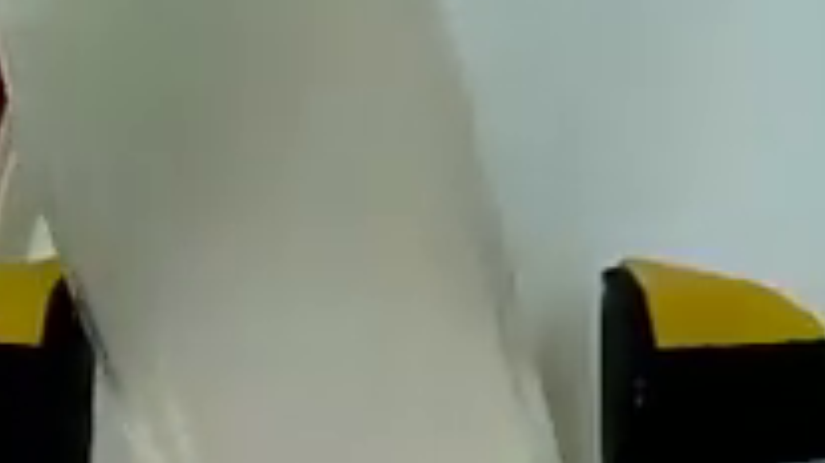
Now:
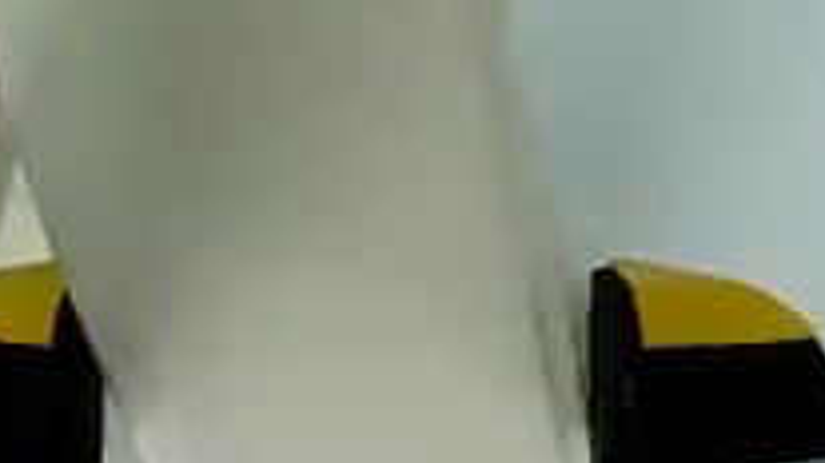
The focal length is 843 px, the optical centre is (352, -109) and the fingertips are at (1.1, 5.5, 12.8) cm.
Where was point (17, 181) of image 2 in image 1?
[39, 228]
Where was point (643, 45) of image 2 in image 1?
[590, 82]
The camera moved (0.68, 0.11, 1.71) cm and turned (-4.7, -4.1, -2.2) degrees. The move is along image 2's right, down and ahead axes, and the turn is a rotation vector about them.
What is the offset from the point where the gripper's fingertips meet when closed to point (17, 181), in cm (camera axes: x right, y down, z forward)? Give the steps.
Match in image 1: (39, 228)
Lens distortion: too large to triangulate
Depth ≈ 14.2 cm
Right of the camera ≈ -6.2 cm
Down from the camera ≈ 5.4 cm
Offset = (right, down, depth) - fingertips = (-6.2, 5.4, 14.2) - (1.1, 5.5, 12.8) = (-7.3, -0.1, 1.4) cm
If I closed now, would that point be between the fingertips? no
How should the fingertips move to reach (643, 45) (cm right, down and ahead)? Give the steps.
Match in image 1: (590, 82)
Lens distortion: too large to triangulate
Depth ≈ 14.9 cm
Right of the camera ≈ 5.4 cm
Down from the camera ≈ 2.9 cm
Offset = (right, down, depth) - fingertips = (5.4, 2.9, 14.9) - (1.1, 5.5, 12.8) = (4.3, -2.6, 2.1) cm
If I closed now, would that point be between the fingertips? no
